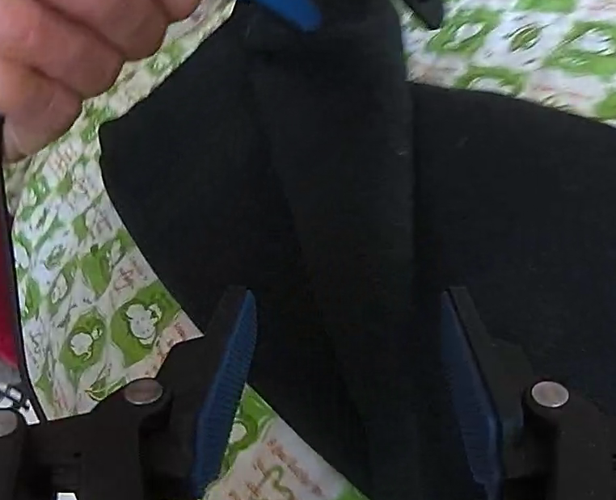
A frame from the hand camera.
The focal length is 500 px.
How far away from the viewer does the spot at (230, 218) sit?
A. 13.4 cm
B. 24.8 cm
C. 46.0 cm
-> B
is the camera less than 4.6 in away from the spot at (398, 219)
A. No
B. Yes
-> A
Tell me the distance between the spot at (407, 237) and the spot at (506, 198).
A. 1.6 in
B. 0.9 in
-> A
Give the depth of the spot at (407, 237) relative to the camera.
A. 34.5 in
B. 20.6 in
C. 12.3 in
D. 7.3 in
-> D
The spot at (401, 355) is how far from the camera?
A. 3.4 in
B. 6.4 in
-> B
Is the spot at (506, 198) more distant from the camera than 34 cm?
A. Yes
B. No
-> B
